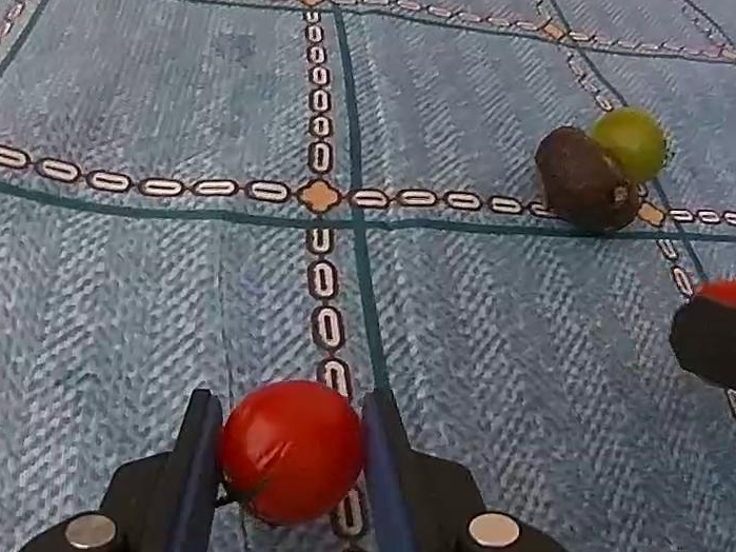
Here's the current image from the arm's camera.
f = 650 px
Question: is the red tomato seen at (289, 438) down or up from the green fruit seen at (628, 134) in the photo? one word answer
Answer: down

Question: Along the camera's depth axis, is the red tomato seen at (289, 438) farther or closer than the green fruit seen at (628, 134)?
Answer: closer

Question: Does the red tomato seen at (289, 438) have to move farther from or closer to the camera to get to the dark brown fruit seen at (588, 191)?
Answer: farther

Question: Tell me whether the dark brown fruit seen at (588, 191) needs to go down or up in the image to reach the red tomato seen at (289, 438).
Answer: down

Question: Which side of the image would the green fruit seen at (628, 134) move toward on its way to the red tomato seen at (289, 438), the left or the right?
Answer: left

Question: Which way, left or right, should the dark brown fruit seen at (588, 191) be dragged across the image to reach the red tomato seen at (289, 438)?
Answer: left

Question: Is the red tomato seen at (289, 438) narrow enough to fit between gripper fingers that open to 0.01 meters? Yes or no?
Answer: no

